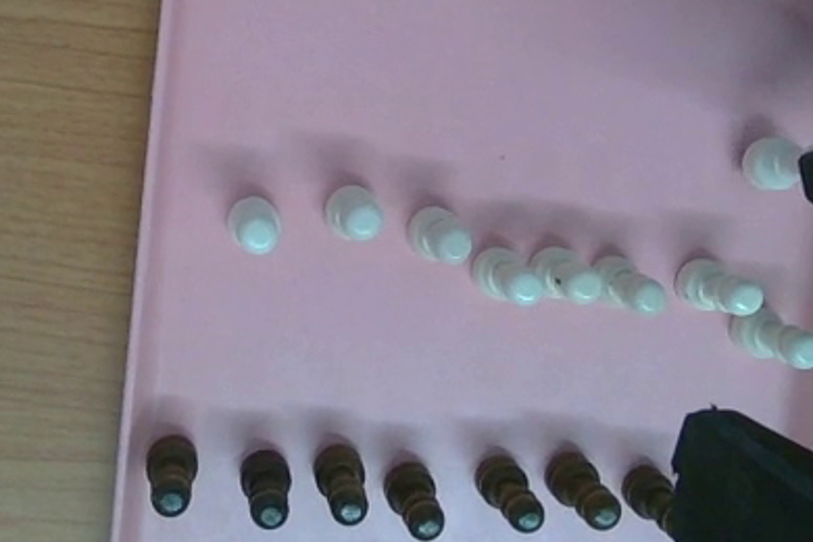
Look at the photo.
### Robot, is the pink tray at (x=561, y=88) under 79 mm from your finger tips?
No.

